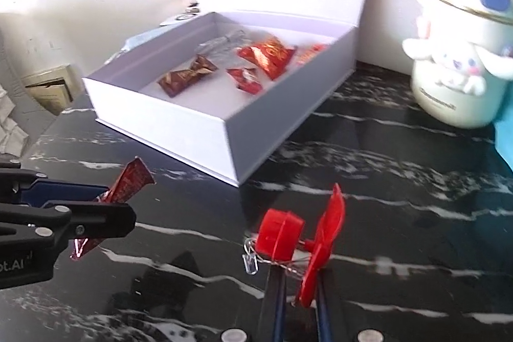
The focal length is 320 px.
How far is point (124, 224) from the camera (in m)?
0.15
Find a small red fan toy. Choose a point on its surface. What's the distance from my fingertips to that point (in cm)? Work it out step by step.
Where the fingertips would meet: pixel (300, 279), depth: about 12.9 cm
Small red fan toy: pixel (279, 239), depth: about 10.9 cm
Forward = object depth - fingertip depth = 10.9 - 12.9 = -2.0 cm
Right of the fingertips: about -0.8 cm
Down from the fingertips: about -2.0 cm
Total distance = sqrt(forward^2 + right^2 + down^2) = sqrt((-2.0)^2 + (-0.8)^2 + (-2.0)^2) = 2.9 cm
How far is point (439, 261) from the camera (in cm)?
18.6
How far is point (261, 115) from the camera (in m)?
0.22
